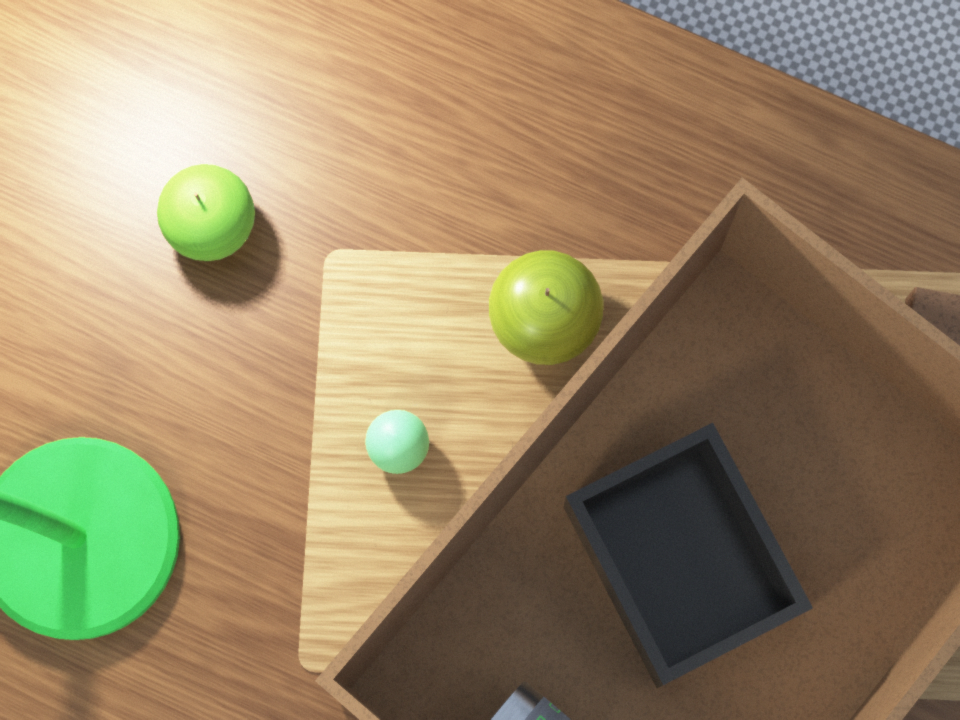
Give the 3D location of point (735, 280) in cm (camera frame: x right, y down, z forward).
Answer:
(16.5, -5.1, 115.5)

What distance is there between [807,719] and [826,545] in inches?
4.24

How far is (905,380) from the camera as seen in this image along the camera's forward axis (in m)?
1.115

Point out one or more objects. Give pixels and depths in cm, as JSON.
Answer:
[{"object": "tray", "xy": [685, 555], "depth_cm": 111.3}]

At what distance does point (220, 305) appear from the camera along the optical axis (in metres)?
1.161

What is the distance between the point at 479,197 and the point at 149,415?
0.256 meters

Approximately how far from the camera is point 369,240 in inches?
46.03

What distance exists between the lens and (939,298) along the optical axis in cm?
112.2

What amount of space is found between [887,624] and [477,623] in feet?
0.831

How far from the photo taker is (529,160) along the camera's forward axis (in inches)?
46.45

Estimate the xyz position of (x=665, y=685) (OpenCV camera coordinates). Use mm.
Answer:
(114, 200, 1099)

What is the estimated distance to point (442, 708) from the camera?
1098mm

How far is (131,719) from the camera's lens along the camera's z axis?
1.103m

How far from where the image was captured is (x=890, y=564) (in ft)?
3.652

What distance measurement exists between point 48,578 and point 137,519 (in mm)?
65

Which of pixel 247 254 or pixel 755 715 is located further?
pixel 247 254
